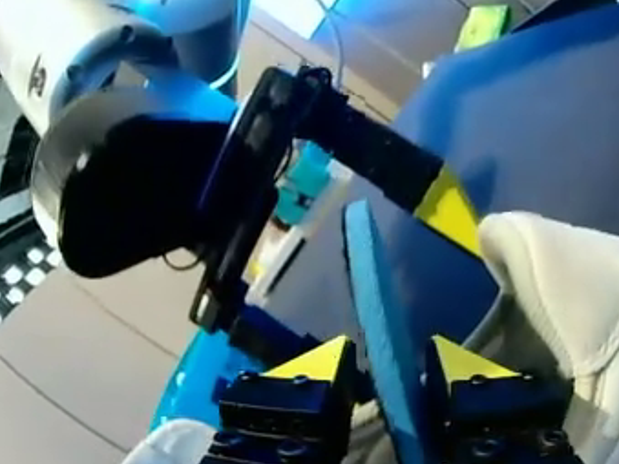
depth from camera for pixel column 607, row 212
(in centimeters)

About 18.2 cm from the camera.

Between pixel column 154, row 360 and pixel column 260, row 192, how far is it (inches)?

roughly 98.5 in

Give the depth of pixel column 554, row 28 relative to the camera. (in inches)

14.3 in or so.

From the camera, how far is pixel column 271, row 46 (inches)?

81.6 in, roughly.

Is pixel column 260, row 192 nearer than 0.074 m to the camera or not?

no

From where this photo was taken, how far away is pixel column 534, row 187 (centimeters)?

It's roughly 26.6 cm from the lens.

